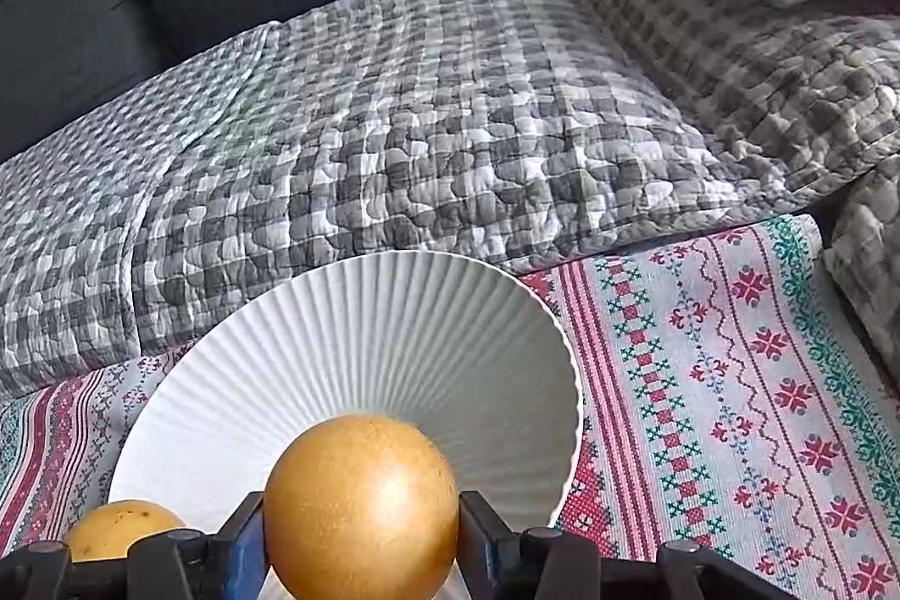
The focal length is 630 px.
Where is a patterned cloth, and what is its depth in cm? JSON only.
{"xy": [741, 425], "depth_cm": 21.3}
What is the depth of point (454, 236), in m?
0.316
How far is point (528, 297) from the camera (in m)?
0.251
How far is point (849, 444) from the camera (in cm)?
18.6
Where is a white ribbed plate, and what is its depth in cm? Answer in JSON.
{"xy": [436, 341], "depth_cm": 28.1}
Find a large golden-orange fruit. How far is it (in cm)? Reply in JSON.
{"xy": [360, 494], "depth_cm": 11.9}
